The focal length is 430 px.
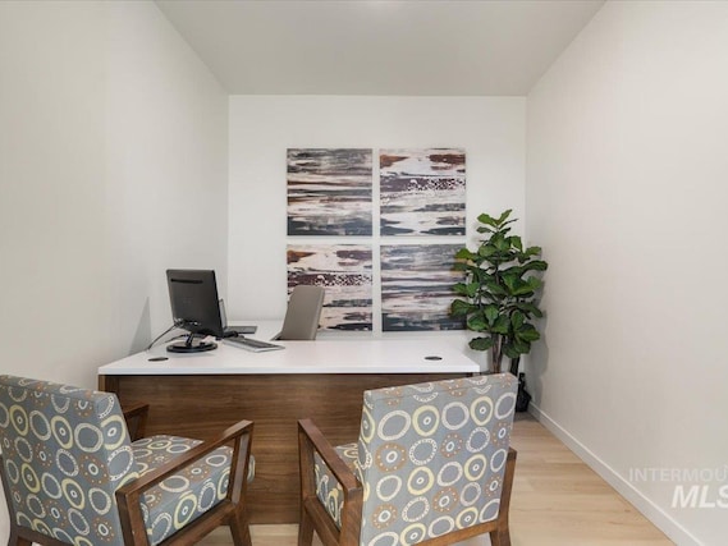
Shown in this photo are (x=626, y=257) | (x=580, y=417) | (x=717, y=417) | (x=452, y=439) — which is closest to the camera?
(x=452, y=439)

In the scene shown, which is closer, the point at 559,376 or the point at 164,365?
the point at 164,365

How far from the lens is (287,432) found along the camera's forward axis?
2079 millimetres

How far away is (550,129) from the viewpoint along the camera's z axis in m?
3.54

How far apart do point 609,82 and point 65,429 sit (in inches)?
126

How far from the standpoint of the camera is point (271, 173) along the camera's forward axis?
421 centimetres

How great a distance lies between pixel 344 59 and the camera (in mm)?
3440

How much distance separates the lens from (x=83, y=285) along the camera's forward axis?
6.97ft

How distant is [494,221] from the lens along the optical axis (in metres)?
3.77

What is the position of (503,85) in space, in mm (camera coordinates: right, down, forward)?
(1284, -1727, 3890)

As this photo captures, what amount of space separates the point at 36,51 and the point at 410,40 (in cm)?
229

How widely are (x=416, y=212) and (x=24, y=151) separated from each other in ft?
9.94

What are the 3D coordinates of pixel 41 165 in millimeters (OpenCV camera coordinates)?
(-1360, -454, 1854)

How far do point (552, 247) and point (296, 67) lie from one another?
2598 millimetres

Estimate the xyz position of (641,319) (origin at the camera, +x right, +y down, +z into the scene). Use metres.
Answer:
(1.51, 0.25, 2.27)

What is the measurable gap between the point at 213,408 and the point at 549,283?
2.73 meters

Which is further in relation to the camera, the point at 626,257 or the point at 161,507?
the point at 626,257

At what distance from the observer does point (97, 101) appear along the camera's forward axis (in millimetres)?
2219

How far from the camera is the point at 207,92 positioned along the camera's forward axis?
3.68 m

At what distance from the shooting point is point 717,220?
177 cm

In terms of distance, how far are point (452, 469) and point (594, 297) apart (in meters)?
1.98

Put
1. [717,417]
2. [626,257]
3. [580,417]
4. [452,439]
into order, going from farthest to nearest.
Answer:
[580,417] > [626,257] > [717,417] > [452,439]

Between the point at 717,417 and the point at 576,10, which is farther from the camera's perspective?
the point at 576,10
